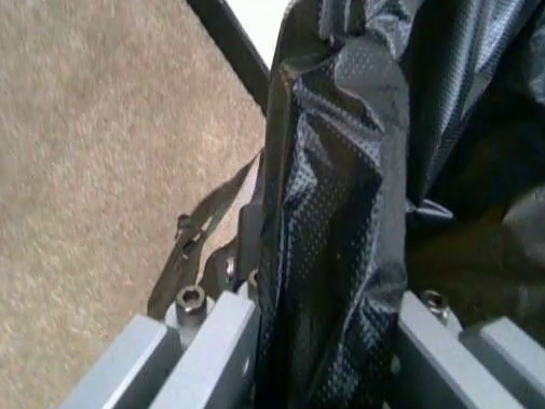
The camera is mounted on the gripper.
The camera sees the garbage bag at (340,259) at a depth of 78 mm.
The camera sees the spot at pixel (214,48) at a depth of 524 mm.
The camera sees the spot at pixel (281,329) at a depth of 85 mm.
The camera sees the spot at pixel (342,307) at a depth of 78 mm.
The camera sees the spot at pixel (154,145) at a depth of 441 mm.
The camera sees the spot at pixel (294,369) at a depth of 84 mm.
